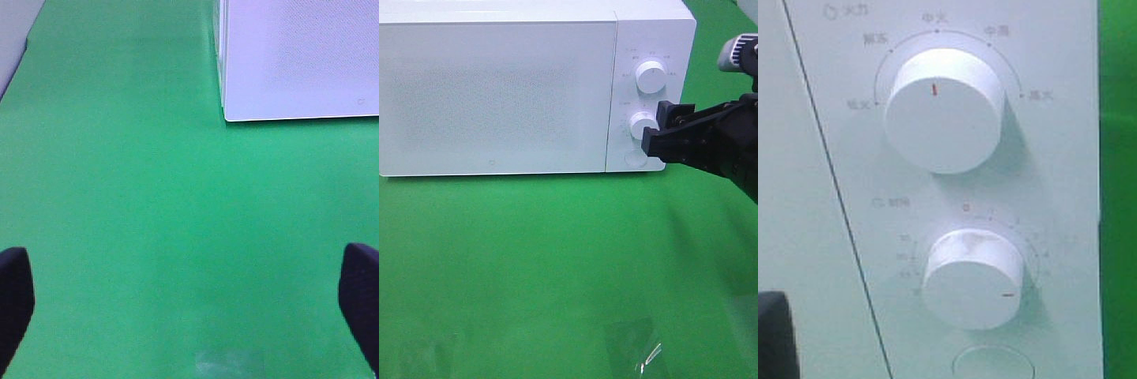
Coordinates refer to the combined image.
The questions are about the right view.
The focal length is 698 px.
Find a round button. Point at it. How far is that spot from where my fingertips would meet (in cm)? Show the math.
Where the fingertips would meet: pixel (987, 332), depth ≈ 12.0 cm
Round button: pixel (992, 371), depth ≈ 30.2 cm
Ahead = object depth - fingertip depth = 30.2 - 12.0 = 18.2 cm
Right of the fingertips ≈ 0.2 cm
Down from the fingertips ≈ 6.4 cm
Straight-line distance = sqrt(ahead^2 + right^2 + down^2) = sqrt(18.2^2 + 0.2^2 + 6.4^2) = 19.3 cm
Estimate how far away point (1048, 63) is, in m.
0.214
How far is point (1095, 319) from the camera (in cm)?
28.1
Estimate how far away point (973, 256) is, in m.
0.247
